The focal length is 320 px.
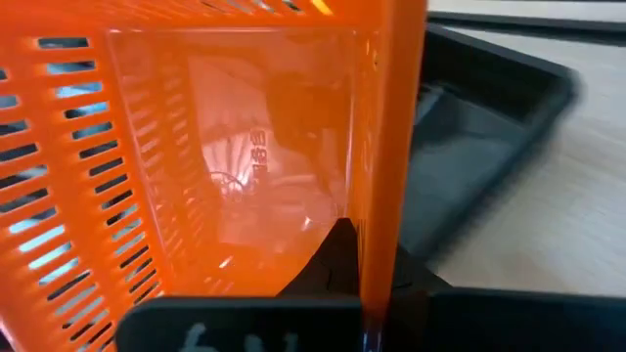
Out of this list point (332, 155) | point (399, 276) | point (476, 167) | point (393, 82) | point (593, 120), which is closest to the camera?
point (393, 82)

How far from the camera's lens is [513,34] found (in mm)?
236

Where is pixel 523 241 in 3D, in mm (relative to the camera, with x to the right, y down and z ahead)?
(120, 36, 182)

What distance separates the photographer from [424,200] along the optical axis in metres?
0.235

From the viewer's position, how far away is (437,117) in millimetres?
250

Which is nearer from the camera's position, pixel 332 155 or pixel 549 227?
pixel 332 155

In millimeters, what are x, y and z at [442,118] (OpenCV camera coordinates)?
(98, -47, 247)

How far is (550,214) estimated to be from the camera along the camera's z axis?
177 millimetres

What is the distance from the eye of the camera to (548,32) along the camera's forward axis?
0.723ft

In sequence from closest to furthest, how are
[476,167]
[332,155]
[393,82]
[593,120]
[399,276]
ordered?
[393,82], [399,276], [332,155], [593,120], [476,167]

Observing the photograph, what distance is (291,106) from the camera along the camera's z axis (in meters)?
0.138

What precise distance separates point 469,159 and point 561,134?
0.055m

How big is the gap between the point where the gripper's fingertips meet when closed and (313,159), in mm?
46

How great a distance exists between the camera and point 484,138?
0.219 m

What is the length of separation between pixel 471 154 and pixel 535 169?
0.042m

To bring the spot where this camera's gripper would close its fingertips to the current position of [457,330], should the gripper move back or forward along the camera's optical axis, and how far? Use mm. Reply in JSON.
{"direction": "back", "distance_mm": 69}

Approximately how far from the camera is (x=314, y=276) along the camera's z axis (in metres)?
0.065

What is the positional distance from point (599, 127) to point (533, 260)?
0.082 m

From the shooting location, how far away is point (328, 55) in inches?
5.12

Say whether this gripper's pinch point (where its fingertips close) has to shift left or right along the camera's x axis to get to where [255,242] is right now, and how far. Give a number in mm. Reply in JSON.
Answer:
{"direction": "left", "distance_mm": 41}

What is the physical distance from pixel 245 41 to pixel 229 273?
110mm

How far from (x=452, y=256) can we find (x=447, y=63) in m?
0.140

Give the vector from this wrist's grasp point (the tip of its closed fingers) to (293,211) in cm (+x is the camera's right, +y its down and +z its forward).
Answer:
(-2.2, -0.3, 4.4)

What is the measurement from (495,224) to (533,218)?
0.021 metres

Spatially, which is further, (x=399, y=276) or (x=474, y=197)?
(x=474, y=197)

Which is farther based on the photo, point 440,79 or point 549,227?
point 440,79

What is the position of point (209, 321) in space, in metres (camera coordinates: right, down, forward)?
(-0.012, 0.016, 0.035)
